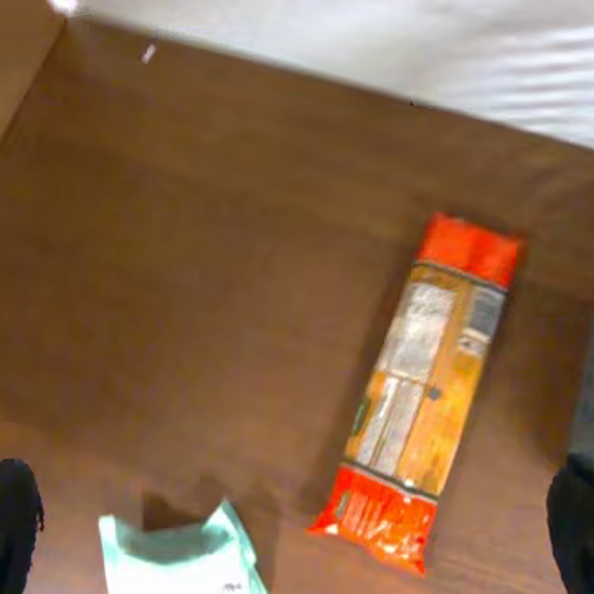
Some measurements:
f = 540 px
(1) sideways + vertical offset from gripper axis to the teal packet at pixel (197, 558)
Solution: Left 3.2 in; down 11.2 in
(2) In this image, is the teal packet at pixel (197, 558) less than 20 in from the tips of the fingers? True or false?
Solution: True
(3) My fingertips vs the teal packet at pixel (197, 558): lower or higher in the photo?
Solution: Higher
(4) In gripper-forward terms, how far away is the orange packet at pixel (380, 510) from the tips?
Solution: About 8.9 in
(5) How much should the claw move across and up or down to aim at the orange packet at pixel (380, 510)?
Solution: Right 2.3 in; down 10.0 in
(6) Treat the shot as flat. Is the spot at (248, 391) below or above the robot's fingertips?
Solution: Above
